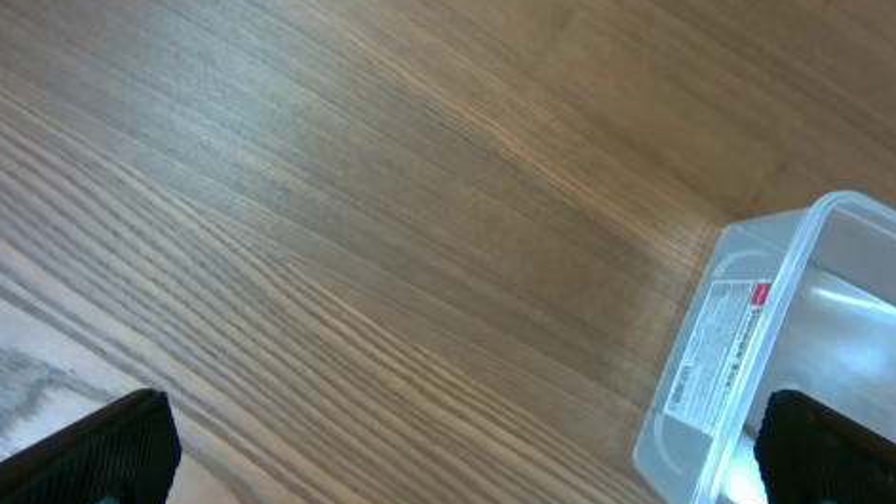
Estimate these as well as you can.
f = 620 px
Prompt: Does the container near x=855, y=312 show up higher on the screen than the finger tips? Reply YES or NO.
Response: YES

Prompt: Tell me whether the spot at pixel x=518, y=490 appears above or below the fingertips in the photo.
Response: below

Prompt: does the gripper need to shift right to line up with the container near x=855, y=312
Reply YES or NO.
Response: YES

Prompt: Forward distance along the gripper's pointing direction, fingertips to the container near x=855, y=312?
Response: 250 millimetres

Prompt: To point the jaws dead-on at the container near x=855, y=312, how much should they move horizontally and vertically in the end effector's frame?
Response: right: 244 millimetres and down: 164 millimetres

